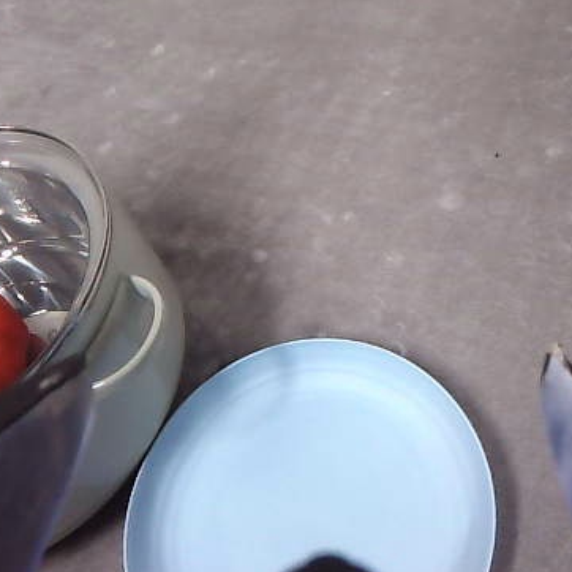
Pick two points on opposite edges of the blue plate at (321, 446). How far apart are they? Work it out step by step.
Actual size: about 19.6 cm
Edge pixels: (138, 477), (490, 477)
Apparent size = 490 - 138 = 352 px
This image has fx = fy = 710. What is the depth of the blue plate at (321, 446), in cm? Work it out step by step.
Depth = focal length * actual size / apparent size = 710 * 19.6 / 352 = 39.5 cm
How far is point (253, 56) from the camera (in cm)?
68.3
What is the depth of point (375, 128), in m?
0.584
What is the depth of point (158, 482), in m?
0.413
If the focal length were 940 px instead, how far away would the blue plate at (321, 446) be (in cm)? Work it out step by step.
Depth = focal length * actual size / apparent size = 940 * 19.6 / 352 = 52.3 cm
